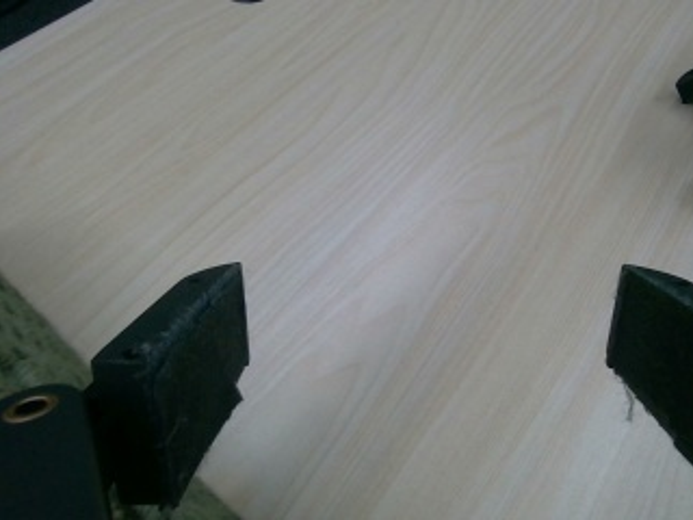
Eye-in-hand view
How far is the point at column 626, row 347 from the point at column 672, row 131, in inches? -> 12.8 inches
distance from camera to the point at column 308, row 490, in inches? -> 8.8 inches
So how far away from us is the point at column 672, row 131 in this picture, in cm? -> 32.5 centimeters
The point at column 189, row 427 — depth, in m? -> 0.074 meters
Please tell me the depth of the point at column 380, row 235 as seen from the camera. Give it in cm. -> 28.9 centimeters
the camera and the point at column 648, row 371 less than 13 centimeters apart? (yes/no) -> yes
